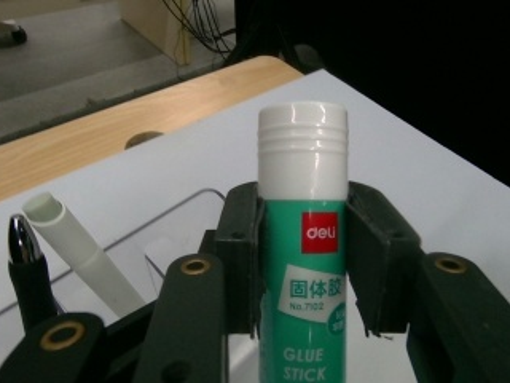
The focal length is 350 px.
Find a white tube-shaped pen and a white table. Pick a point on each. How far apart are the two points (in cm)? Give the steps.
White tube-shaped pen: pixel (77, 249), depth: about 13.1 cm
White table: pixel (486, 198), depth: about 33.8 cm
Offset across the image: about 29.0 cm
Depth offset = 33.8 - 13.1 = 20.7 cm
Total distance = sqrt(offset across the image^2 + depth offset^2) = sqrt(29.0^2 + 20.7^2) = 35.6 cm
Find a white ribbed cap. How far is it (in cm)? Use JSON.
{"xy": [303, 153], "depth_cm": 8.5}
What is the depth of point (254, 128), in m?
0.37
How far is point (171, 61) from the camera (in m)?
1.58
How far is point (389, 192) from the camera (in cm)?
33.0
